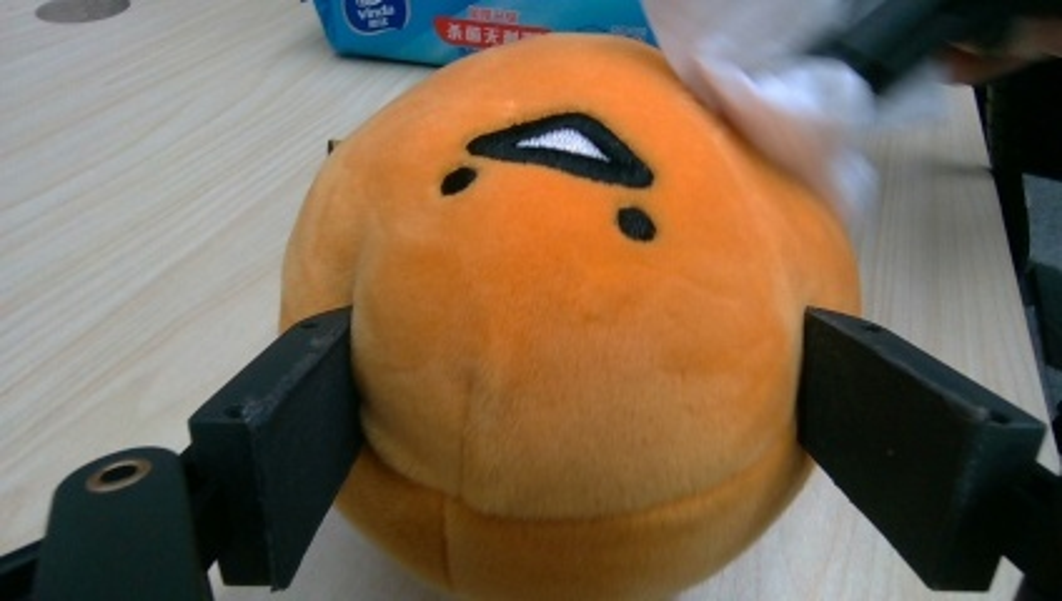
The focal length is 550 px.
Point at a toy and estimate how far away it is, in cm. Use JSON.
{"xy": [564, 339], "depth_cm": 7.2}
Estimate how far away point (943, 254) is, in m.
0.220
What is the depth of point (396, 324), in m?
0.078
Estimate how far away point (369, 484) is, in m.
0.085
